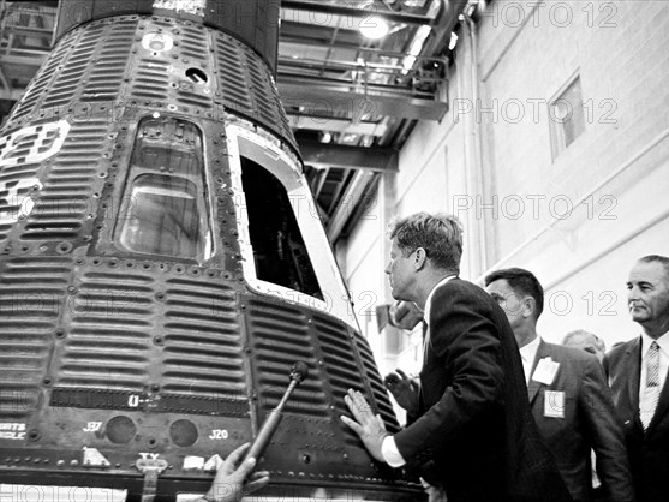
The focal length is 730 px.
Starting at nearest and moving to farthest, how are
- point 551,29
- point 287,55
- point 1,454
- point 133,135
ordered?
point 1,454 < point 133,135 < point 551,29 < point 287,55

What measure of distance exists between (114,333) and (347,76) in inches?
328

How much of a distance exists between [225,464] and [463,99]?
7.34m

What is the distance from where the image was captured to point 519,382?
1.74 m

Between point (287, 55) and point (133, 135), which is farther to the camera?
point (287, 55)

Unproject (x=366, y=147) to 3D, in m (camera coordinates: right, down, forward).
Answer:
(0.48, -1.55, 10.96)

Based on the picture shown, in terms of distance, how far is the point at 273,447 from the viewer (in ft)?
5.75

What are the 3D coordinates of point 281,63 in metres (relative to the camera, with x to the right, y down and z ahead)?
(-0.62, -2.22, 8.67)

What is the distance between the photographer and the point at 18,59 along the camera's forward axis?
25.5 feet

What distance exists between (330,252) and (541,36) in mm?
5305

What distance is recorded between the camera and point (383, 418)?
2.17 metres

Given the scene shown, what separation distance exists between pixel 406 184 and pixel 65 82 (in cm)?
843

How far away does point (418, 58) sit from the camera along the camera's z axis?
8.69 metres

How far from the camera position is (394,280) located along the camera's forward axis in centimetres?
197

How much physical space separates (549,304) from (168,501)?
499cm

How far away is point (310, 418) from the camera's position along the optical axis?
1.86 m

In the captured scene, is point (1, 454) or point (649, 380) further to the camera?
point (649, 380)

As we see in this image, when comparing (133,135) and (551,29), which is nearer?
(133,135)

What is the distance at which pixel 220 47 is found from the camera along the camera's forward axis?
280 centimetres

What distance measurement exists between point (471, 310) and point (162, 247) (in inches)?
37.6

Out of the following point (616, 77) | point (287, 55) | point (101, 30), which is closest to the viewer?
point (101, 30)

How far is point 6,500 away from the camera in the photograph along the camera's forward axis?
1.51 meters

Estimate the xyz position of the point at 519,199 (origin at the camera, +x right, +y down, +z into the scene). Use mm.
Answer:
(1785, -493, 7096)
